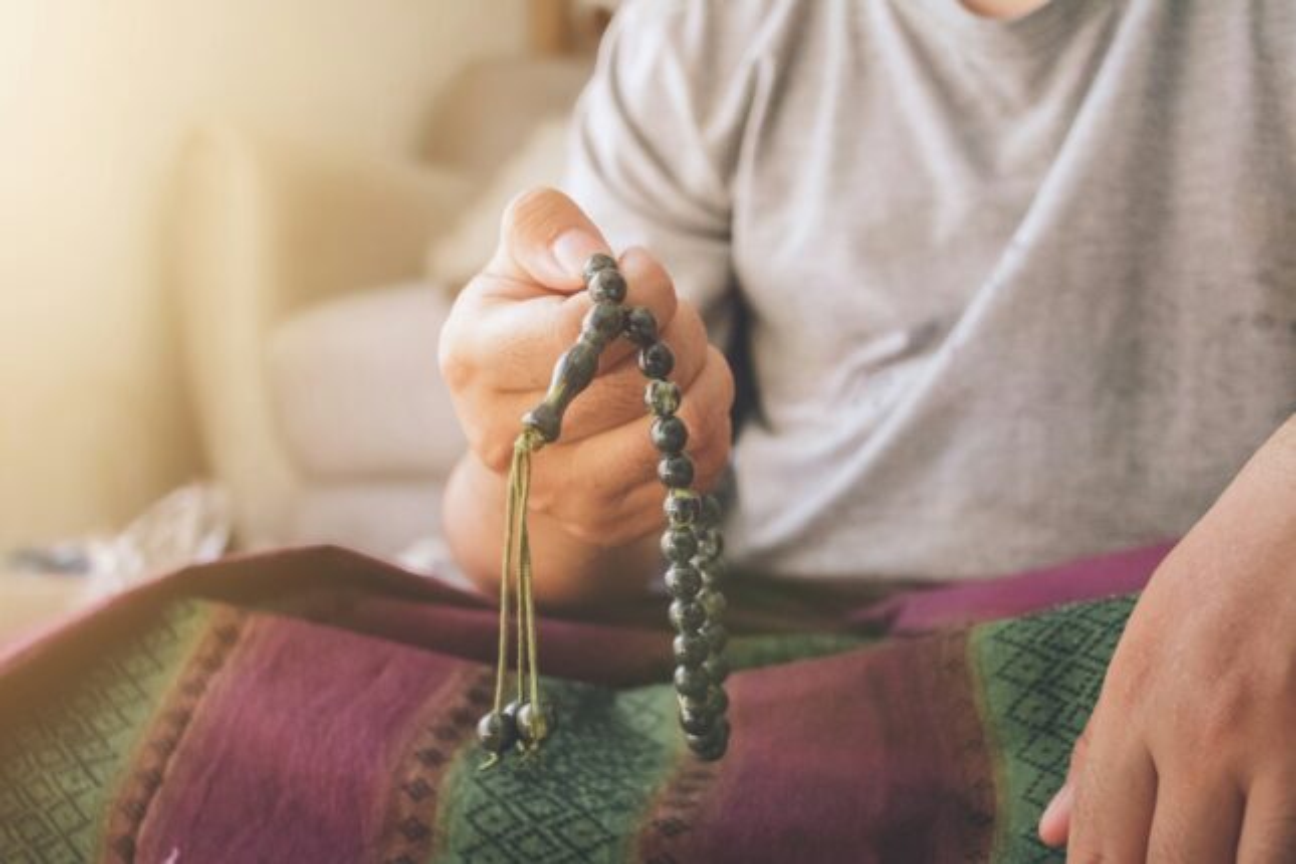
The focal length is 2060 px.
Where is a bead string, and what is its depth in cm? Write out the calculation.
Pixel: (678, 537)
Opposite edges: (613, 260), (690, 746)
Apparent span = sqrt((690 - 613)**2 + (746 - 260)**2) = 492 px
Real span ~ 15.0 cm
Distance = focal length * real span / apparent span = 2060 * 15.0 / 492 = 62.8 cm
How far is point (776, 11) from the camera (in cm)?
85.6
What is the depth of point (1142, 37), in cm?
78.1
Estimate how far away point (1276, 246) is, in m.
0.770
